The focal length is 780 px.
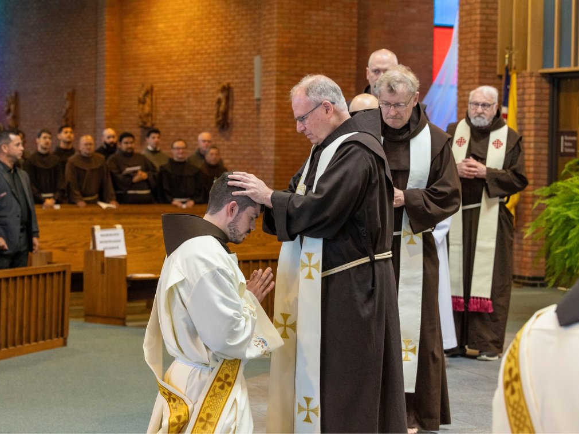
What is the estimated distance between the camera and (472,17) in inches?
405

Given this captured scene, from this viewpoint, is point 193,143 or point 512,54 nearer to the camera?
point 512,54

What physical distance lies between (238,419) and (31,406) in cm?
234

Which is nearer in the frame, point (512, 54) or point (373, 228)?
point (373, 228)

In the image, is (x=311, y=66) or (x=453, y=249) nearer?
(x=453, y=249)

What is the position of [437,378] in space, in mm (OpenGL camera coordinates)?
(774, -844, -4080)

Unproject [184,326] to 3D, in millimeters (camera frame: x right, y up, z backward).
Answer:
(-379, -397, -2820)

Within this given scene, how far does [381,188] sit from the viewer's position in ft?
10.4

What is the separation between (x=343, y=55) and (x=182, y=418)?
10767mm

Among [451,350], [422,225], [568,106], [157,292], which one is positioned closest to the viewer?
[157,292]

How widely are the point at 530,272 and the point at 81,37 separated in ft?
35.2

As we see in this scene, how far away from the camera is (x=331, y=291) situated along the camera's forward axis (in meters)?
3.16

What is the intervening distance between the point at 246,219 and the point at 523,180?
358 centimetres

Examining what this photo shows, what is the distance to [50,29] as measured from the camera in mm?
17109

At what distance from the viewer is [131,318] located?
791 centimetres

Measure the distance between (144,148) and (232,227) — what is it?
1285cm

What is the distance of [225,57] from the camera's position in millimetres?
14003

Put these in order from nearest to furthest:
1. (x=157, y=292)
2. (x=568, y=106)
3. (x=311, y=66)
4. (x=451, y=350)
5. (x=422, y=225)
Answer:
(x=157, y=292) → (x=422, y=225) → (x=451, y=350) → (x=568, y=106) → (x=311, y=66)

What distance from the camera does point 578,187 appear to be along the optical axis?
290 inches

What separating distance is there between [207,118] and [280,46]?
7.91ft

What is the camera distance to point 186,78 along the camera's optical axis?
48.2 ft

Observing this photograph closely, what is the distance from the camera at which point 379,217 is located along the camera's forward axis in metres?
3.17

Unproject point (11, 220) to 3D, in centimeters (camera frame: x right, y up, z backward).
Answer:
(-243, -3, -678)
